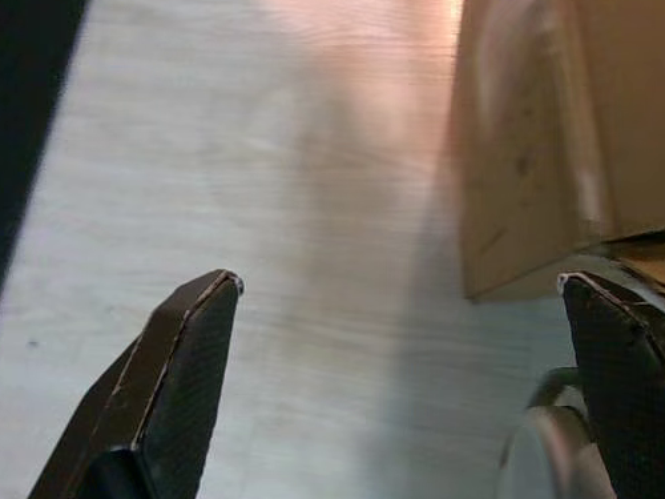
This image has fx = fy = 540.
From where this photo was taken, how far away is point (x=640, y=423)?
0.079 m
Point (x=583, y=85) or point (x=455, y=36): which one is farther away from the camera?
Point (x=455, y=36)
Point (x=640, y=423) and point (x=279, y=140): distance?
0.493 m
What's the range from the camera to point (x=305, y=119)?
0.541 m
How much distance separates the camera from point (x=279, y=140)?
0.542 m
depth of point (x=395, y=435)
0.477 m
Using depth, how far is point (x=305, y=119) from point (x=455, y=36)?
0.169 m
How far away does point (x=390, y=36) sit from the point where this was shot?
0.537 m
